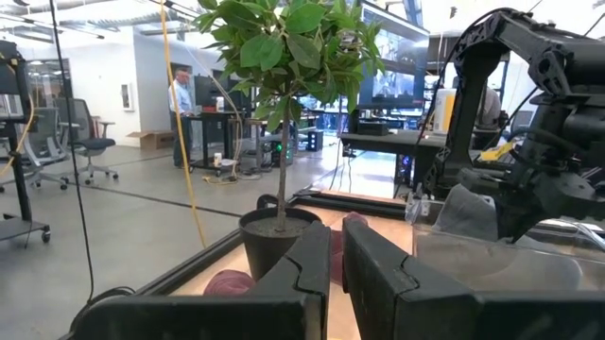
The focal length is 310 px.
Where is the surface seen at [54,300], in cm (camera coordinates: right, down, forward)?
(-146.4, 74.4, 176.8)

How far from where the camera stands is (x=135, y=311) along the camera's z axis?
0.115 feet

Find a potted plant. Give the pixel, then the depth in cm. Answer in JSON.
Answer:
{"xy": [279, 104], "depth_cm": 41.2}

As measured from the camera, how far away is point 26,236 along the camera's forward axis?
100.49 inches

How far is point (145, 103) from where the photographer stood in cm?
593.0

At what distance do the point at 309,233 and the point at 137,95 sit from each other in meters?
6.714

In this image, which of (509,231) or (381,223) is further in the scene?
(381,223)

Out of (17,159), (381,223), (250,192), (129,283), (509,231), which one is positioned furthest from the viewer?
(250,192)

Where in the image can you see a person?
[181, 99]

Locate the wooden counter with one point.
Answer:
(388,229)

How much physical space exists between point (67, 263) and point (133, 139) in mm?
4360

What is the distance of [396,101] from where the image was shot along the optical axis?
153.9cm

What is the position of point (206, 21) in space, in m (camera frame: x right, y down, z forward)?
(-0.121, -0.187, 0.374)

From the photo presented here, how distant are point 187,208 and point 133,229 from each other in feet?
2.169

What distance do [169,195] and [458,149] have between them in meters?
3.670

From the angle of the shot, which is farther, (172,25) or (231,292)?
(172,25)

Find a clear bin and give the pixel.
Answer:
(500, 264)

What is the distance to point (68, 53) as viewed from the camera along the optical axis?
5644mm

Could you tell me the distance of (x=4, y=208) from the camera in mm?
2929

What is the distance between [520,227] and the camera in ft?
1.393

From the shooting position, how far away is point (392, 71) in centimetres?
149.0
